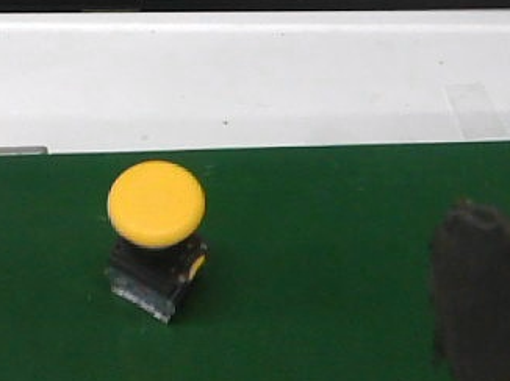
How distant is the yellow button near <155, 197> from the gripper fingertips? A rough figure will do.

8 inches.

